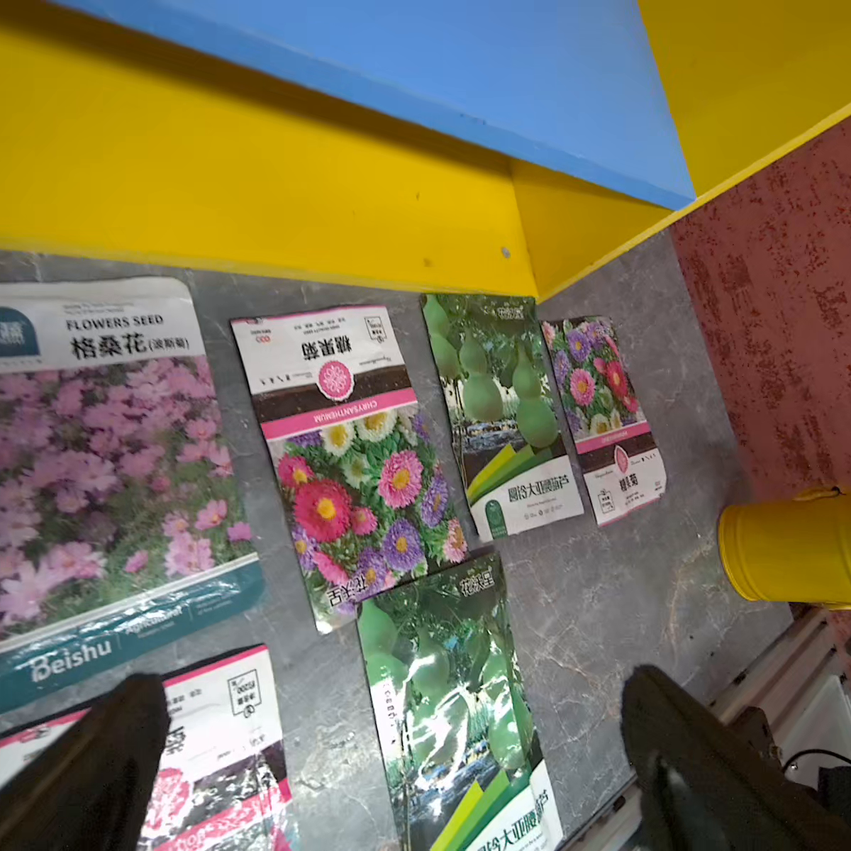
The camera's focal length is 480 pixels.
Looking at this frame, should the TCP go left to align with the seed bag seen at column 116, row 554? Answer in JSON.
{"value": true}
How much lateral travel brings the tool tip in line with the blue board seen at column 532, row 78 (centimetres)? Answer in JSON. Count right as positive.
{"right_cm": 6.9}
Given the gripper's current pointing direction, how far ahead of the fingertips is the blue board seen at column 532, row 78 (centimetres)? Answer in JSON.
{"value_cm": 21.8}
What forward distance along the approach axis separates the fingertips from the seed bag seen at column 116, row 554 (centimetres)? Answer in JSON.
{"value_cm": 10.4}
